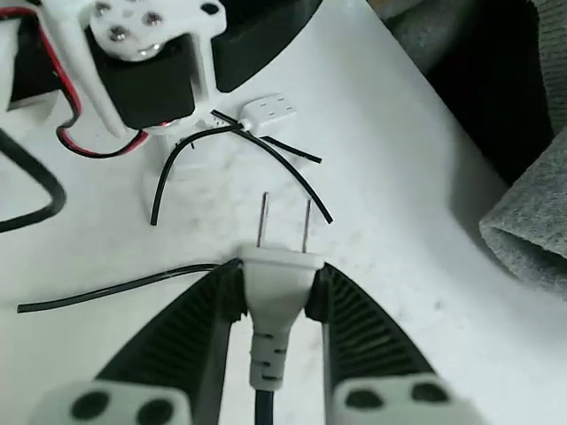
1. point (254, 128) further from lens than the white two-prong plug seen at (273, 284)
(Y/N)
Y
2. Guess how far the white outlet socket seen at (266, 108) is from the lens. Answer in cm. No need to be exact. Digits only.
36
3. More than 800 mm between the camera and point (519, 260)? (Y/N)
N
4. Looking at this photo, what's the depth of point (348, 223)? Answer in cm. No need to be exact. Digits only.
35
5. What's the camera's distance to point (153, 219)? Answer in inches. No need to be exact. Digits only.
11
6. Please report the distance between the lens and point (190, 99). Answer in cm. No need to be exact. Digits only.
13
